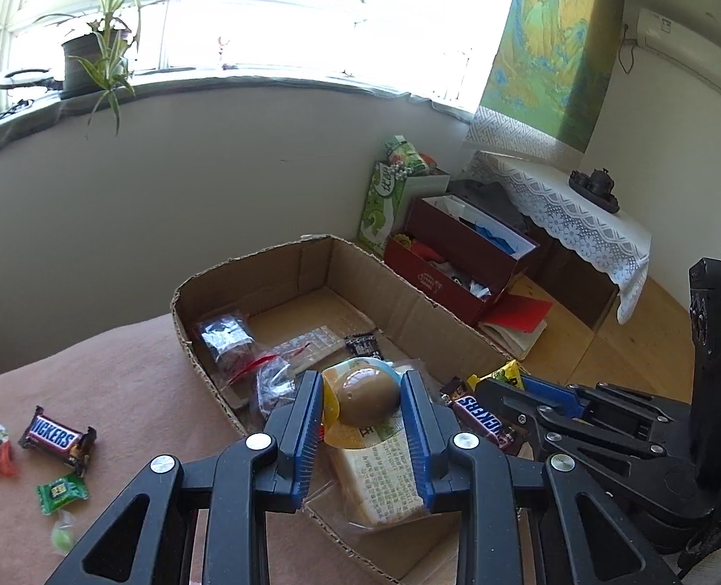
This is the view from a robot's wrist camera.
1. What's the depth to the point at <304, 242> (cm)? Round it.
29
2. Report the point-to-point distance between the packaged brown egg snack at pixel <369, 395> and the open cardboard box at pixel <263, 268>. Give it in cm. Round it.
19
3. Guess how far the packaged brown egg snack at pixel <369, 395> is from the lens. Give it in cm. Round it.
11
